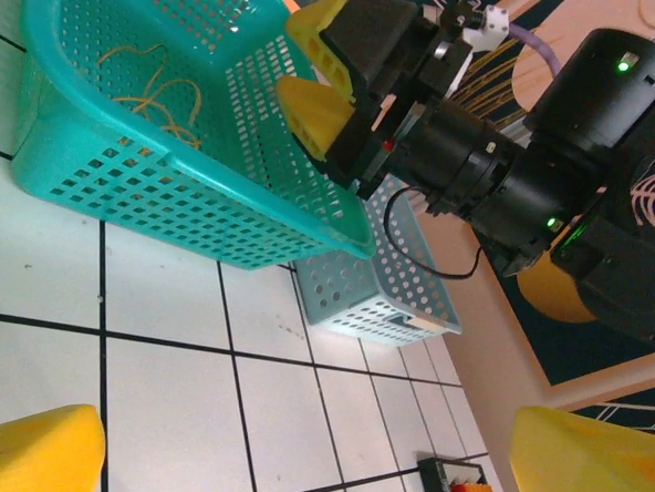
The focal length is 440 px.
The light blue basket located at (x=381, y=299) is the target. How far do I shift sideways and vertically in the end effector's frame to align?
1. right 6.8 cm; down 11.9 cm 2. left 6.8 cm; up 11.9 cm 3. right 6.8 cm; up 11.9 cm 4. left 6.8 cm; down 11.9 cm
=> 1. right 6.8 cm; down 11.9 cm
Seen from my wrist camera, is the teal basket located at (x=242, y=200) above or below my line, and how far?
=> Up 0.4 cm.
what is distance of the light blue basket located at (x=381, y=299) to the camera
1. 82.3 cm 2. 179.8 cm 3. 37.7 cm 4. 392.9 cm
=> 3. 37.7 cm
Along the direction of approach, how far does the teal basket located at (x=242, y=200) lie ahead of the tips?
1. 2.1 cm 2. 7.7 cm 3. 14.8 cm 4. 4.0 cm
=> 3. 14.8 cm
